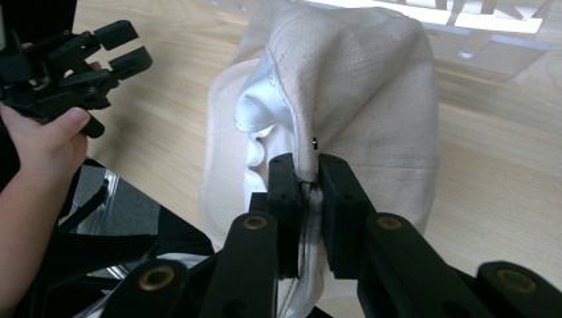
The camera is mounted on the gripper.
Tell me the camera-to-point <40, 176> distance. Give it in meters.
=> 0.31 m
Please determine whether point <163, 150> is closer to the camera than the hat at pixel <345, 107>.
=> no
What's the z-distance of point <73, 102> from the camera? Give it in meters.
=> 0.28 m
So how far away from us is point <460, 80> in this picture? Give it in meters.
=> 0.22 m
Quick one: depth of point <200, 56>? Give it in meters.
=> 0.34 m
